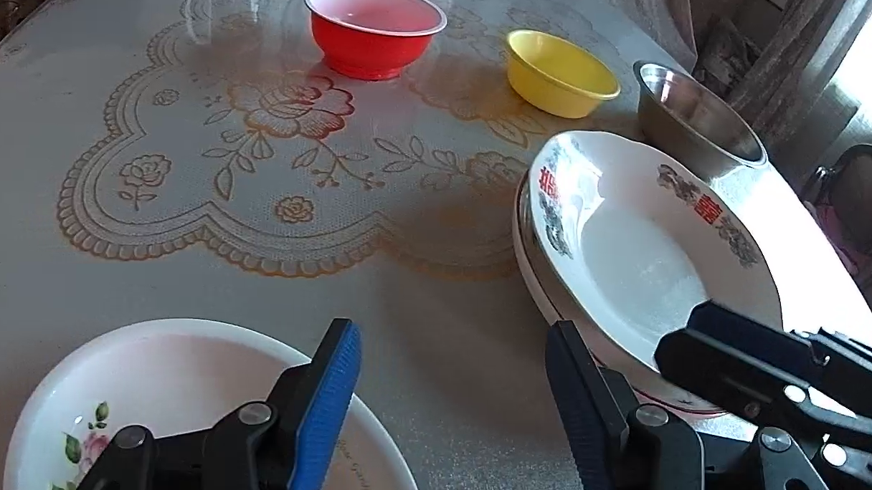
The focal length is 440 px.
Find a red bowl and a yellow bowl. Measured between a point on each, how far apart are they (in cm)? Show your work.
Red bowl: pixel (376, 11), depth: about 36.6 cm
Yellow bowl: pixel (568, 88), depth: about 34.5 cm
Difference in the image plane: about 18.2 cm
Depth difference = 36.6 - 34.5 = 2.1 cm
Straight-line distance = sqrt(difference in the image plane^2 + depth difference^2) = sqrt(18.2^2 + 2.1^2) = 18.3 cm
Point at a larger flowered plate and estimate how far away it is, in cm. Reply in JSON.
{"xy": [635, 237], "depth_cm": 28.9}
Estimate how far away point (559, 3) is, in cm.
69.9
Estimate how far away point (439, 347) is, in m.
0.20
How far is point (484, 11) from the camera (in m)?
0.54
